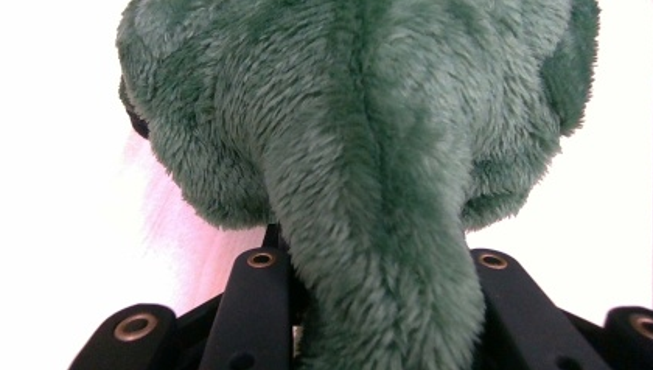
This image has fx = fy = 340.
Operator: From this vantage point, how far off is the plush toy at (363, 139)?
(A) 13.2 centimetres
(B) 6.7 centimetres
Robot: B
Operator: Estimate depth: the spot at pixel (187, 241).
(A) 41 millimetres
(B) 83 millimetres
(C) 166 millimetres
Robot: C
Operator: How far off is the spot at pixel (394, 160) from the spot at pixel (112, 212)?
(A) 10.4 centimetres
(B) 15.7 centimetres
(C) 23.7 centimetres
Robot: B
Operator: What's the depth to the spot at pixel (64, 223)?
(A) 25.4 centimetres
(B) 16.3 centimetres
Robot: B
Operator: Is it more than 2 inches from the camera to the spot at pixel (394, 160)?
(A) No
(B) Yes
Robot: B
